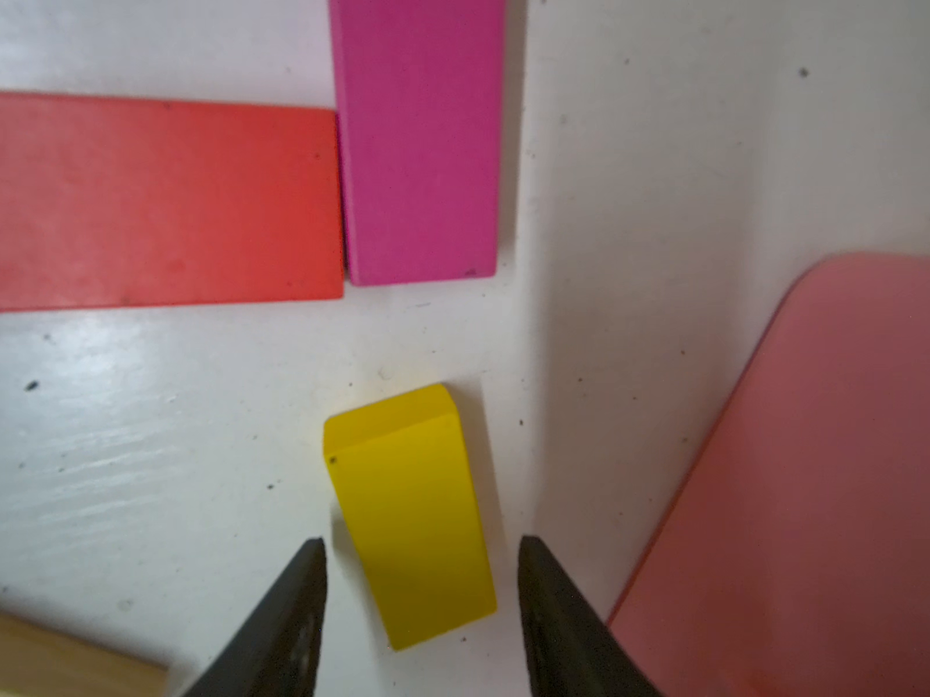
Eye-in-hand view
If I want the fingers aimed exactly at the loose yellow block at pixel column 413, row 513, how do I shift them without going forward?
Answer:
left: 0.1cm, up: 1.6cm
